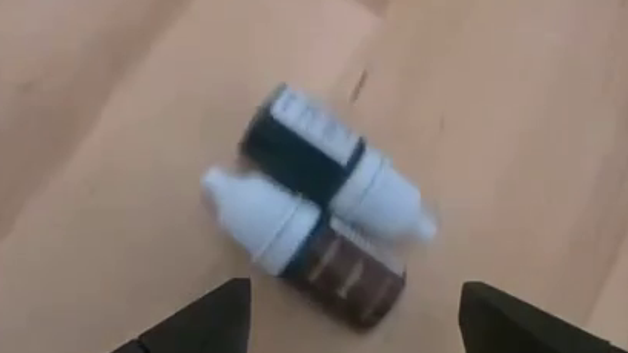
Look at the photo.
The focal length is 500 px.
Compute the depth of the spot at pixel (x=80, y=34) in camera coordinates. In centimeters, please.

12 cm.

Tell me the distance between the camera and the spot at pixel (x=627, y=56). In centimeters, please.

15 cm.

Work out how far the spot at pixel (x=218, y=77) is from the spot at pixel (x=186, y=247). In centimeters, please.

4 cm.

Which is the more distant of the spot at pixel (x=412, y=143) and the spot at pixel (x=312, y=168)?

The spot at pixel (x=412, y=143).

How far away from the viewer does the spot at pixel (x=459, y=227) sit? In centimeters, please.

13 cm.

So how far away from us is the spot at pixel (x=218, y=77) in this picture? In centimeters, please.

12 cm.

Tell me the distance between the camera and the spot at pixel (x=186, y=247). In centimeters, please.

12 cm.

